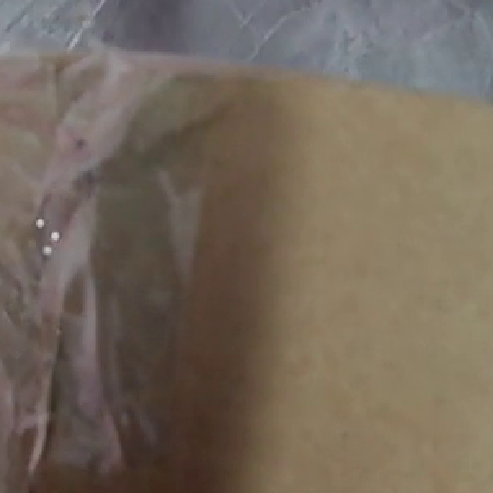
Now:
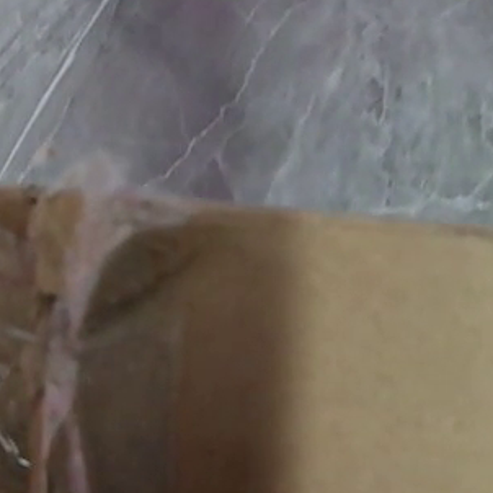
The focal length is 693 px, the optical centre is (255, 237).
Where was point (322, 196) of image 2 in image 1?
hidden
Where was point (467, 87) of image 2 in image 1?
hidden
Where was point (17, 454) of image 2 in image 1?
moved
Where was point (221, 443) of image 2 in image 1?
moved
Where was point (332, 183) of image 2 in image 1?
hidden
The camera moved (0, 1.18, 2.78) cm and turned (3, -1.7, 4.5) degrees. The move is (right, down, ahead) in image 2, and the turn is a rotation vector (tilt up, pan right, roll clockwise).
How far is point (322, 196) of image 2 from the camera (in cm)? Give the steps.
In image 1: hidden, so can't triangulate
Estimated depth ≈ 26.4 cm
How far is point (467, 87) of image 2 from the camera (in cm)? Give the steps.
In image 1: hidden, so can't triangulate
Estimated depth ≈ 24.6 cm
